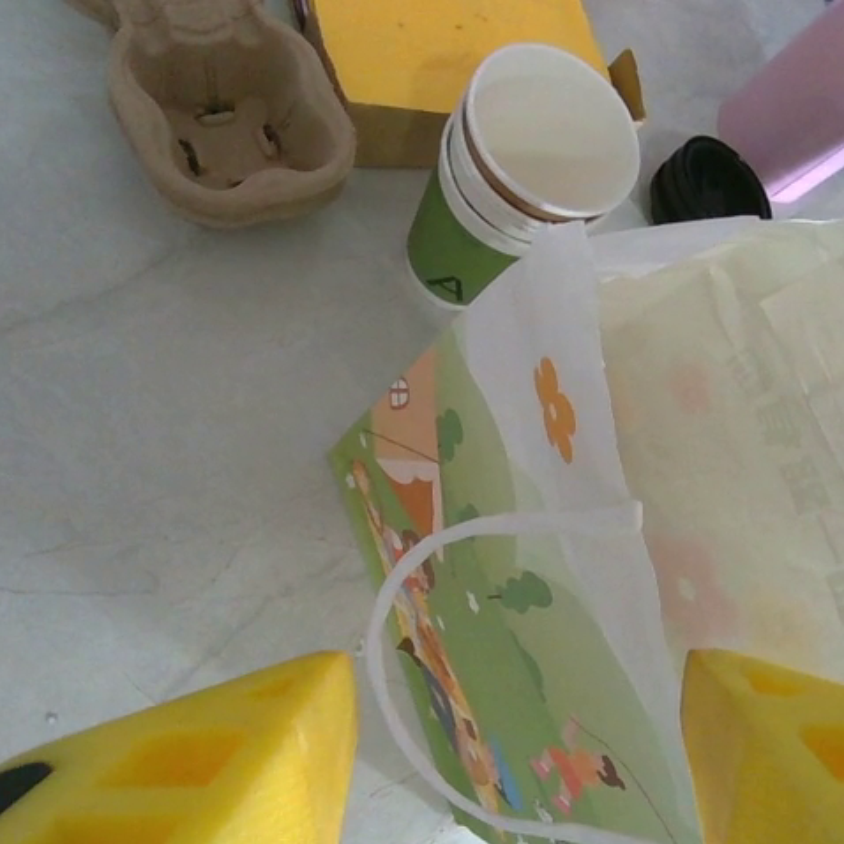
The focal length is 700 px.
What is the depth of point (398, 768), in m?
0.35
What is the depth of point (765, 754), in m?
0.07
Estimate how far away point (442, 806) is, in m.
0.36
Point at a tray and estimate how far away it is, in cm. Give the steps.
Location: (302, 142)
Edges: (124, 131), (318, 56)
Size in pixels = √((318 − 124)² + (131 − 56)²) = 208 px
Physical size ≈ 10.7 cm
Depth = focal length × physical size / size in pixels = 700 × 10.7 / 208 = 36.0 cm
